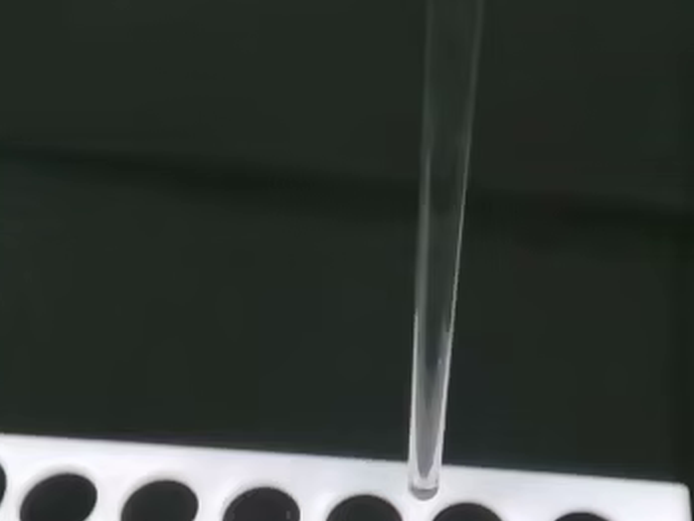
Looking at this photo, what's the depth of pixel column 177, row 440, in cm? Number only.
46.5
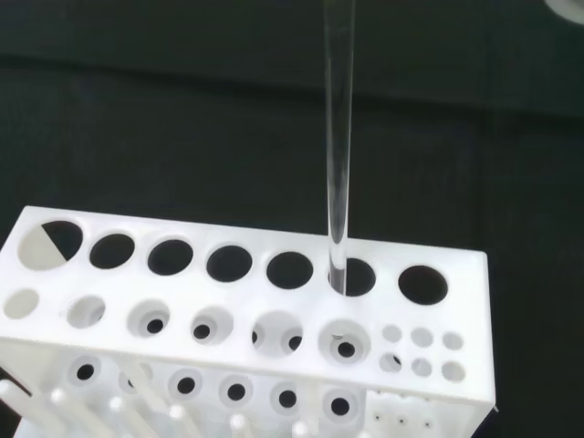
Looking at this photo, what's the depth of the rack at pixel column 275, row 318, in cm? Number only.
24.7
